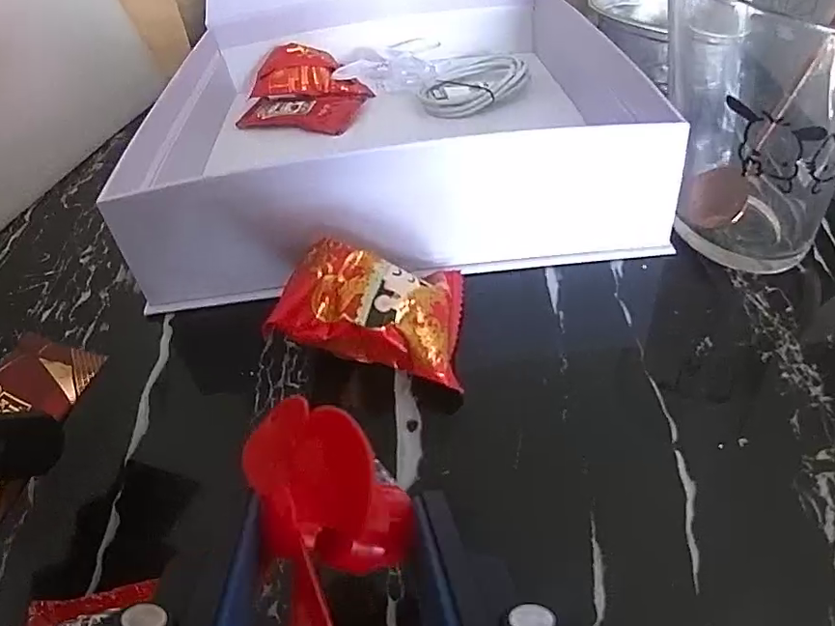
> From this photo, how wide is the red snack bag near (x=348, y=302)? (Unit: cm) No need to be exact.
Around 3 cm.
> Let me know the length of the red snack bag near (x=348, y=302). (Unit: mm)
Around 58 mm.
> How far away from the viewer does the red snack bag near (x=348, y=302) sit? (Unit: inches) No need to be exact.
Around 7 in.
